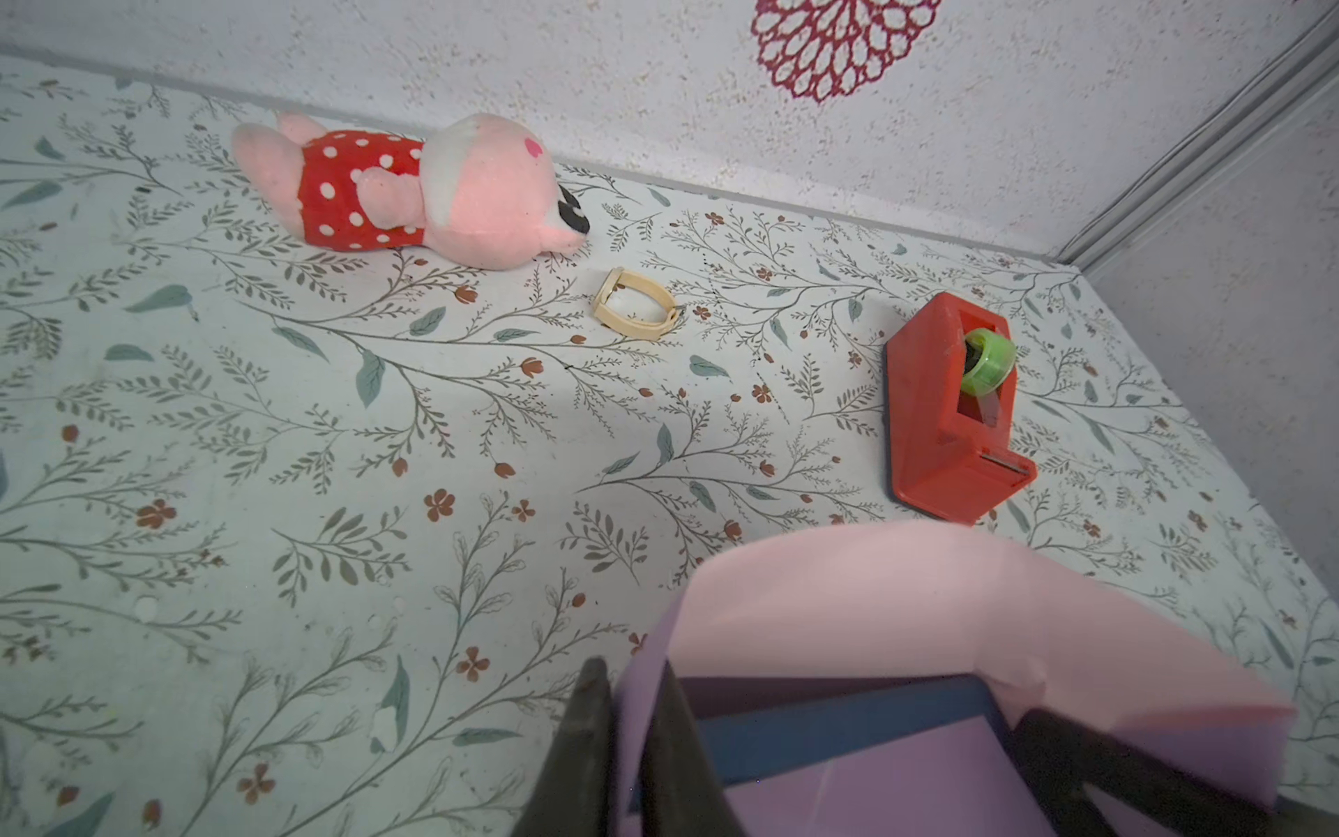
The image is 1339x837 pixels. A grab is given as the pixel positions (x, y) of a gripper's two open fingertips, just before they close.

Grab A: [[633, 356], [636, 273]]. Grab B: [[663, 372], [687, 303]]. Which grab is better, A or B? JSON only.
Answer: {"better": "A", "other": "slips"}

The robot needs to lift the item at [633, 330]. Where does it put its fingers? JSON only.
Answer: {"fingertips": [[589, 296], [688, 335]]}

